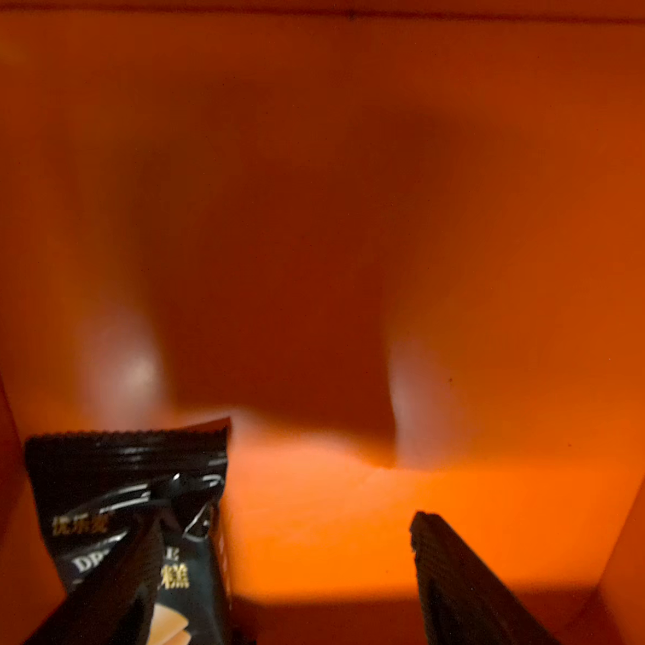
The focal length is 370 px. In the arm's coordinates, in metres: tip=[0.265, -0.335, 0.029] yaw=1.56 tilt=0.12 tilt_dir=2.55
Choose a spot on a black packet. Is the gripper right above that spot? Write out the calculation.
Black packet: pixel (108, 480)
Going straight down, the gripper lands at: (284, 489)
Error right in the image ≈ -0.046 m
Error up in the image ≈ 0.013 m
Image right, in the arm's axes = (cos(yaw), sin(yaw)) = (cos(1.56), sin(1.56)) = (0.011, 1.000)
Image up, in the arm's axes = (-sin(yaw), cos(yaw)) = (-1.000, 0.011)
Move = error right × image right + error up × image up = -0.046 × (0.011, 1.000) + 0.013 × (-1.000, 0.011) = (-0.014, -0.046) m
New position = tip + move = (0.265, -0.335) + (-0.014, -0.046) = (0.251, -0.381) m
Distance to move = √((-0.014)² + (-0.046)²) = 0.048 m
Lined up (within 0.02 m)? 0.048 ≥ 0.02, so no
